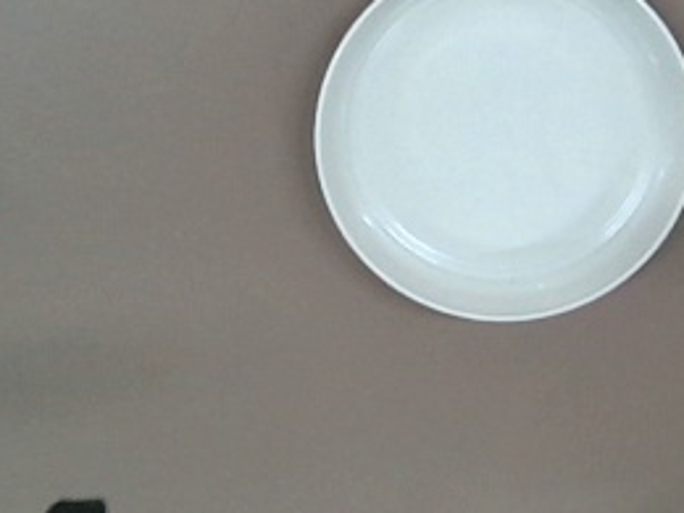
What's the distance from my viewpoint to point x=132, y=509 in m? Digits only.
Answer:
0.640
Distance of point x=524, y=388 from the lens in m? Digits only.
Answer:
0.589
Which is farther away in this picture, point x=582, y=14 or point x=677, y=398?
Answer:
point x=677, y=398
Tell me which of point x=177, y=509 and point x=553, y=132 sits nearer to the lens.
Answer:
point x=553, y=132
